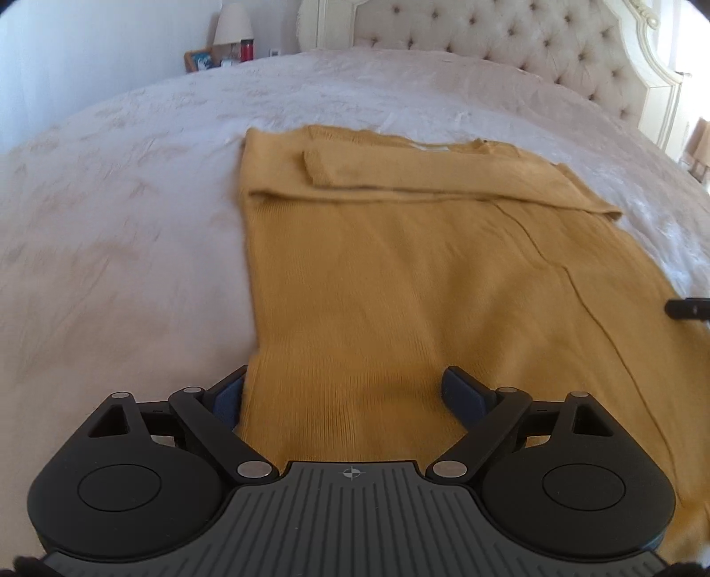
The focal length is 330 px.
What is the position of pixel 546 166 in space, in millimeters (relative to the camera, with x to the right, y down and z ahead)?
(252, -170, 348)

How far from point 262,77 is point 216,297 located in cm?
71.1

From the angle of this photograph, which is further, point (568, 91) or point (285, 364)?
point (568, 91)

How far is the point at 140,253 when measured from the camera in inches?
6.50

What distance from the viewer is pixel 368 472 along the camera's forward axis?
59 millimetres

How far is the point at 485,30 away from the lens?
2.801 ft

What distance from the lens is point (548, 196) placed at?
0.915 ft

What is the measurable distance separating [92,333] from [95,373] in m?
0.025

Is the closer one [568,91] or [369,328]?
[369,328]

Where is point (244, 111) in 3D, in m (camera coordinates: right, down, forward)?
(-0.150, -0.261, 0.391)

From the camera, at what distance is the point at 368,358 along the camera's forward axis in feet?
0.437

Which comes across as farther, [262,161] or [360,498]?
[262,161]

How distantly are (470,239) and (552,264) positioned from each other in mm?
61

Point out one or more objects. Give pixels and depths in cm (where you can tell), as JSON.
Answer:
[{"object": "red bottle", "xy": [246, 49], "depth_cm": 102.7}, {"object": "mustard-yellow knit sweater", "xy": [399, 266], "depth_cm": 17.8}, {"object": "lamp", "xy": [233, 24]}, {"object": "tufted headboard", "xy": [510, 40], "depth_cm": 84.1}, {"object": "white bedspread", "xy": [111, 221], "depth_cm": 18.8}]

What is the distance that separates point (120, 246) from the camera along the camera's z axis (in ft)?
0.551

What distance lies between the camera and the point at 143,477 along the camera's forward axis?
0.050 m

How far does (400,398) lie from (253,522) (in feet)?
0.277

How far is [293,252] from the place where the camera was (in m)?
0.178
